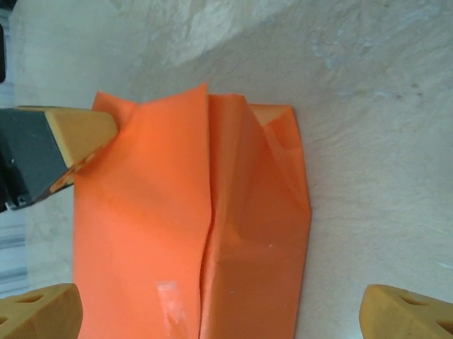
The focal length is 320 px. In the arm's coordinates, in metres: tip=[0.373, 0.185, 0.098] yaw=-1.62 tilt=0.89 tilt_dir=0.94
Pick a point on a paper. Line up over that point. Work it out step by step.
Paper: at (155, 234)
Going straight down, the gripper lands at: (350, 251)
Offset right in the picture ~ -0.062 m
Offset up in the picture ~ 0.009 m
Picture right, in the arm's axes = (cos(yaw), sin(yaw)) = (cos(-1.62), sin(-1.62)) = (-0.049, -0.999)
Picture up, in the arm's axes = (-sin(yaw), cos(yaw)) = (0.999, -0.049)
Move = offset right * picture right + offset up * picture up = -0.062 * (-0.049, -0.999) + 0.009 * (0.999, -0.049) = (0.012, 0.061) m
Goal = tip + move = (0.373, 0.185) + (0.012, 0.061) = (0.385, 0.246) m
Length of the move = sqrt(0.012**2 + 0.061**2) = 0.062 m
Lined up before moving (within 0.02 m)? 0.062 >= 0.02, so no
